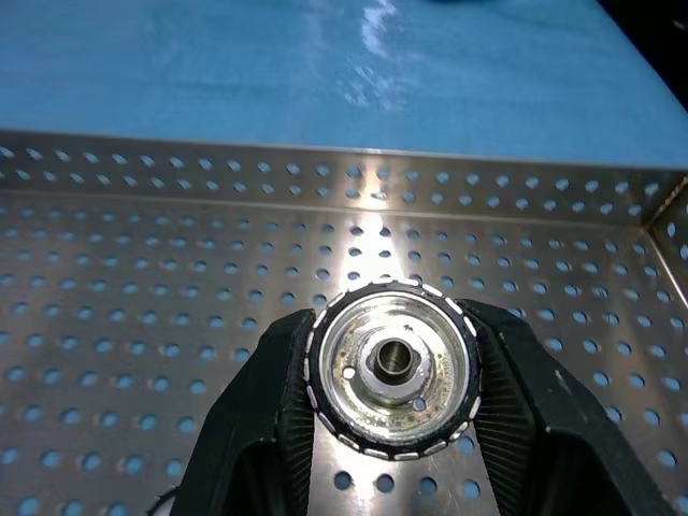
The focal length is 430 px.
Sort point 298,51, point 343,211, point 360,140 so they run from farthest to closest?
point 298,51 → point 360,140 → point 343,211

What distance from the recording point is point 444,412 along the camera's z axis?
0.269 feet

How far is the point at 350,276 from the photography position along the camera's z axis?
225 mm

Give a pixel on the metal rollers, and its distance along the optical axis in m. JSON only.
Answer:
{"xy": [389, 369], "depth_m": 0.087}

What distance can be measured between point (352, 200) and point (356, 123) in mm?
99

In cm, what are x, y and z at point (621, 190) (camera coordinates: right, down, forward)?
(15.1, -3.8, 23.0)

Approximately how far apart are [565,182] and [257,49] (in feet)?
0.97

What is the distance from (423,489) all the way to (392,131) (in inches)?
9.33

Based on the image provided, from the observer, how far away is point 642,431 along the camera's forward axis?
181mm

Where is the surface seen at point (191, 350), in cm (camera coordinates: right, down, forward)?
(-7.3, 4.3, 20.2)

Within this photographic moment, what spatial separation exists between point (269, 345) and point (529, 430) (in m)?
0.05

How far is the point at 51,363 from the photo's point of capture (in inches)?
7.85

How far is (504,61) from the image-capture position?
38.0 centimetres

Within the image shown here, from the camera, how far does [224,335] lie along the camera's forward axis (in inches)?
8.13

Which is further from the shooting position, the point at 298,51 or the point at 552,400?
the point at 298,51

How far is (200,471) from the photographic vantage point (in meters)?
0.06

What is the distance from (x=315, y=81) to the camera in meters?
0.35

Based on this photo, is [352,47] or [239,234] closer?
[239,234]
